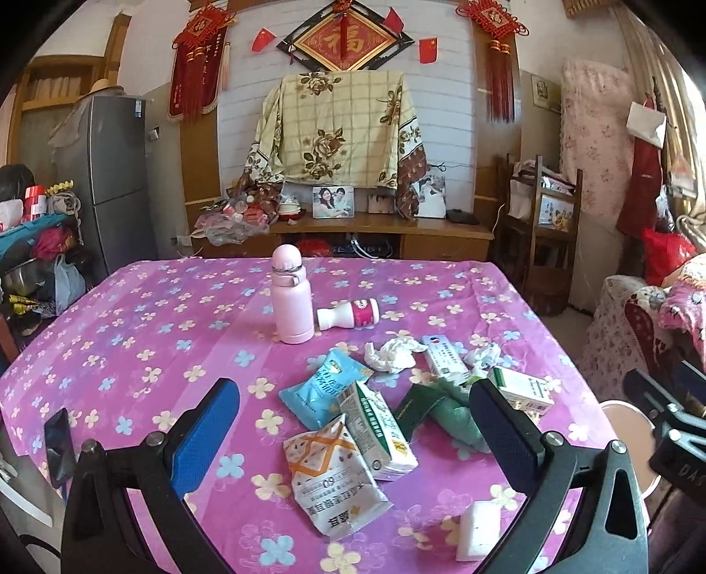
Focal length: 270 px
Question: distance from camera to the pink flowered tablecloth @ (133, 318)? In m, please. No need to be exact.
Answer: 0.52 m

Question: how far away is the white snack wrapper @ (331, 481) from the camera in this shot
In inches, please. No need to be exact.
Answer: 9 in

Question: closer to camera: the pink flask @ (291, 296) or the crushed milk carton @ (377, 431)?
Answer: The crushed milk carton

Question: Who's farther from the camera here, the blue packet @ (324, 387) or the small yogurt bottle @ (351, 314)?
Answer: The small yogurt bottle

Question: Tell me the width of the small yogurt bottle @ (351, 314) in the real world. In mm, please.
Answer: 49 mm

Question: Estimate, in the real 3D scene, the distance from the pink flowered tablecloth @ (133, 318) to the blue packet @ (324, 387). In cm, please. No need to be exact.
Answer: 56 cm

